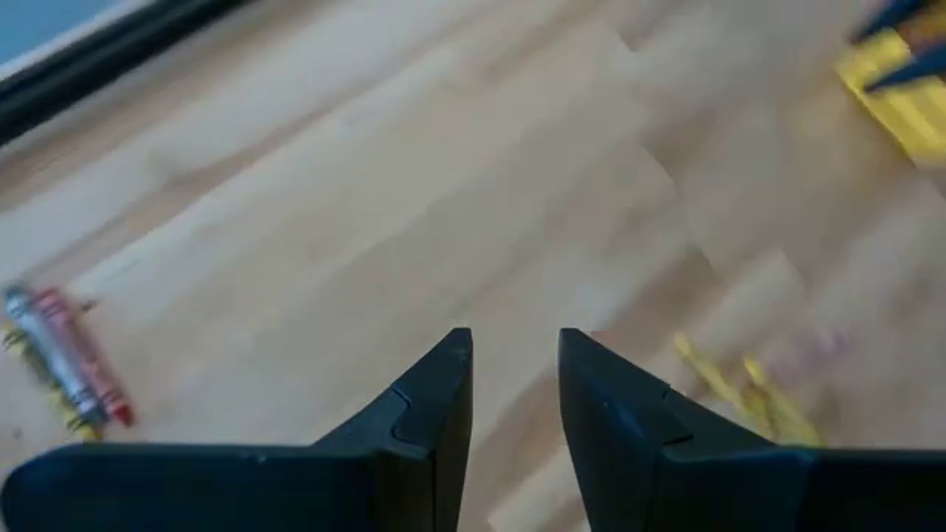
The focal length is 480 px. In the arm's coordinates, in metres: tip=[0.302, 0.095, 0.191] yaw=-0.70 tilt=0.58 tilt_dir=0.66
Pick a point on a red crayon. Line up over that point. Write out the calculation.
Red crayon: pixel (87, 355)
Where the gripper would land: (451, 367)
Error right in the picture: about -0.210 m
Error up in the picture: about 0.007 m
Picture right, in the arm's axes = (cos(yaw), sin(yaw)) = (cos(-0.70), sin(-0.70)) = (0.765, -0.644)
Picture up, in the arm's axes = (-sin(yaw), cos(yaw)) = (0.644, 0.765)
Move = error right * picture right + error up * picture up = -0.210 * (0.765, -0.644) + 0.007 * (0.644, 0.765) = (-0.156, 0.141) m
Goal = tip + move = (0.302, 0.095) + (-0.156, 0.141) = (0.146, 0.236) m
Distance to move = sqrt((-0.156)^2 + 0.141^2) = 0.210 m
Lined up before the move (within 0.02 m)? 0.210 >= 0.02, so no
